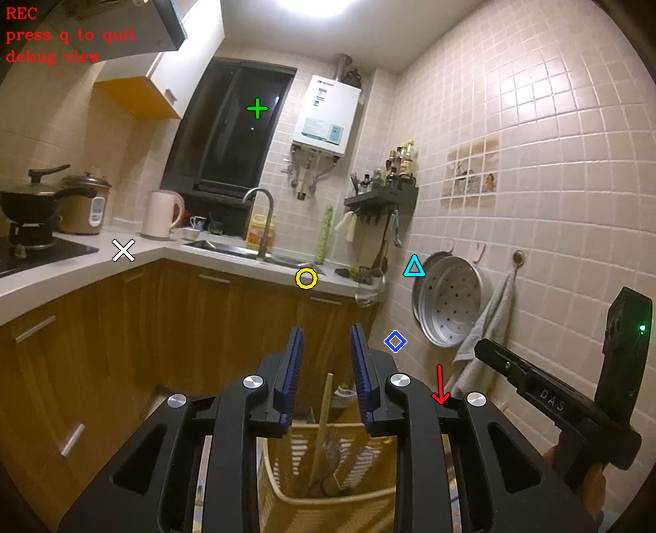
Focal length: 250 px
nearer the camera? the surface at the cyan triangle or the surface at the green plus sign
The surface at the cyan triangle

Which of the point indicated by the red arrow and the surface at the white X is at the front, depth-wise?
The point indicated by the red arrow

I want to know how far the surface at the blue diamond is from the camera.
About 100.5 cm

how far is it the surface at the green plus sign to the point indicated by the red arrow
About 193.2 cm

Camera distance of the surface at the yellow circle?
About 110.5 cm

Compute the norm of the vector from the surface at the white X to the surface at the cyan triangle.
About 111.9 cm

